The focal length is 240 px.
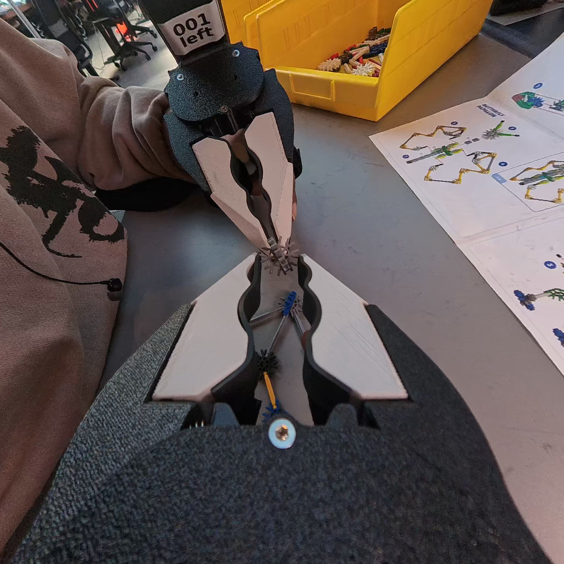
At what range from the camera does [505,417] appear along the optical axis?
0.14 meters

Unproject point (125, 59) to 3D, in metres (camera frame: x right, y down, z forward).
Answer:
(-2.368, -3.374, 3.583)

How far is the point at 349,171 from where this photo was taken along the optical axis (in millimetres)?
276

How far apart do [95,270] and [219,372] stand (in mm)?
239

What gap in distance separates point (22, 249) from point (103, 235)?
0.08 metres

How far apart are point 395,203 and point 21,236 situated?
0.32 meters

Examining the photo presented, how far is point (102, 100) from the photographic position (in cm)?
29.9

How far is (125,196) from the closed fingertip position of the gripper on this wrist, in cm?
30.4

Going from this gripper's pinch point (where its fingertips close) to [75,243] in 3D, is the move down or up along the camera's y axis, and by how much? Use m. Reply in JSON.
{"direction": "up", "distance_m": 0.023}

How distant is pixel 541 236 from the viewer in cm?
18.7

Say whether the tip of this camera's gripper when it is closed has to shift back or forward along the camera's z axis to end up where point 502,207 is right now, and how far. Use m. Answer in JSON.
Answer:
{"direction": "forward", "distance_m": 0.055}

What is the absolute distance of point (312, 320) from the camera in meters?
0.10

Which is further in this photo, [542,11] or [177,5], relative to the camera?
[542,11]

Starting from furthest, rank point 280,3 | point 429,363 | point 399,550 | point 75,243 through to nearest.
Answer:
point 280,3, point 75,243, point 429,363, point 399,550

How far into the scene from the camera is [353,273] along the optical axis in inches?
8.16

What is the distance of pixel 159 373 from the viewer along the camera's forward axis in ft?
0.23

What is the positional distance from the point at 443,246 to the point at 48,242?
34.7 centimetres

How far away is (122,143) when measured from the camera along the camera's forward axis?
0.29 m

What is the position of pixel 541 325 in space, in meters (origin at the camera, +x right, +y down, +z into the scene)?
(0.172, 0.029, 0.157)

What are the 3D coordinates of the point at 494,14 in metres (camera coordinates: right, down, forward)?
(0.347, -0.437, 0.387)

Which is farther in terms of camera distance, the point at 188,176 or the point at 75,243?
the point at 188,176

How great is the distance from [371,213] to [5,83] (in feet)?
1.28

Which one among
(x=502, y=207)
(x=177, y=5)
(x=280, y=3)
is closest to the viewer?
(x=177, y=5)

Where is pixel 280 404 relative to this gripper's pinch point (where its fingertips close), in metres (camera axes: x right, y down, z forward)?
(-0.001, 0.101, 0.014)

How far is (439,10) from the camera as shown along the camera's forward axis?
0.26 meters

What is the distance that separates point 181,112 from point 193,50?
45mm

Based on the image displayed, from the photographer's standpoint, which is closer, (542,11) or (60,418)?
(60,418)
